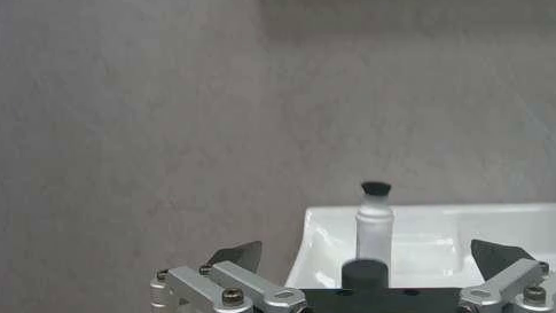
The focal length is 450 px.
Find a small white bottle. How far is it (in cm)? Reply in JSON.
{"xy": [374, 219], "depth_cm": 45.7}
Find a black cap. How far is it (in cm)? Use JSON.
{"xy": [374, 188], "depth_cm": 46.7}
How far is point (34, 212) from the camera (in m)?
0.67
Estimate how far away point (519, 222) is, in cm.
61.0
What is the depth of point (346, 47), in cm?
61.5
